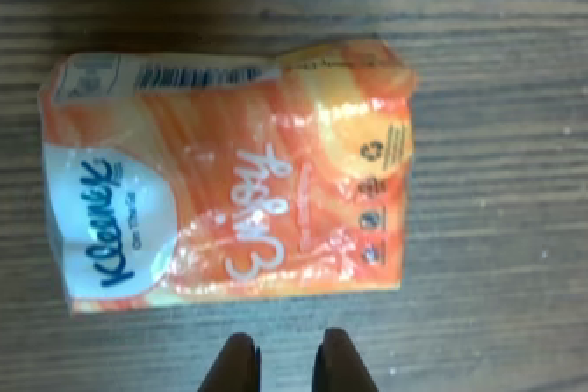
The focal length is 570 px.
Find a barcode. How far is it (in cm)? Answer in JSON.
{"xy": [197, 72], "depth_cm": 11.2}
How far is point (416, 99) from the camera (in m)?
0.140
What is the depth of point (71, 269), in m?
0.112
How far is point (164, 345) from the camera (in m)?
0.163
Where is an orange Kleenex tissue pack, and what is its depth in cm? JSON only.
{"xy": [229, 178], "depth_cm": 10.9}
